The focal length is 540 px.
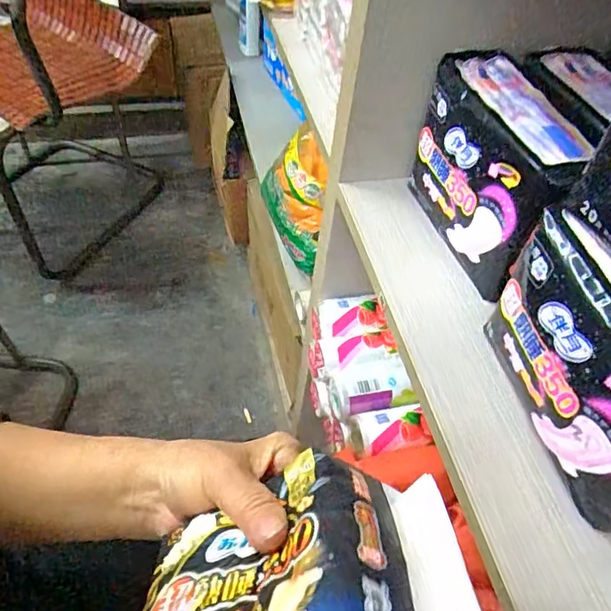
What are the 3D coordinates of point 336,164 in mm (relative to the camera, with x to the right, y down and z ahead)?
(31, -139, 539)

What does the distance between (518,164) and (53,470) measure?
35.3 centimetres

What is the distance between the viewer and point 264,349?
1227mm

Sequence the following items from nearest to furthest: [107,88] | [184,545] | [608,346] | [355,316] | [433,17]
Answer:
[184,545] < [608,346] < [433,17] < [355,316] < [107,88]

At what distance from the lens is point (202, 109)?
1.42 meters

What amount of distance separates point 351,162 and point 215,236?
85.4cm

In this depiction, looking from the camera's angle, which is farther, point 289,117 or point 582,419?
point 289,117

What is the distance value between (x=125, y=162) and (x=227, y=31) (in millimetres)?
526

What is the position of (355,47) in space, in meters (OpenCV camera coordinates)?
(0.041, -0.214, 0.454)

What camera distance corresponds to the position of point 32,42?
104.1 centimetres

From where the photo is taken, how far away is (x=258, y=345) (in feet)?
4.03

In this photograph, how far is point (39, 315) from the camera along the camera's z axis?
1.23 m

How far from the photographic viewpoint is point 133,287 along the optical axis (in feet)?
4.24

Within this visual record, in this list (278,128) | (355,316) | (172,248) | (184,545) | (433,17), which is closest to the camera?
(184,545)

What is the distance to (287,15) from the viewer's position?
695 millimetres

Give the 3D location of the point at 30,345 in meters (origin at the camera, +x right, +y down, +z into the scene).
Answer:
(-0.583, 0.086, 1.146)

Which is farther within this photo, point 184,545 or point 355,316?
point 355,316

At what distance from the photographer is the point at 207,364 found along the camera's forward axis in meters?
1.22

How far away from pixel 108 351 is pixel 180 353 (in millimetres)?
156

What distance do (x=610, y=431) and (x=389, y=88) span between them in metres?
0.34

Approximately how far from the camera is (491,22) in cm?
44.1

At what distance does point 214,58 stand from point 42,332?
710 millimetres
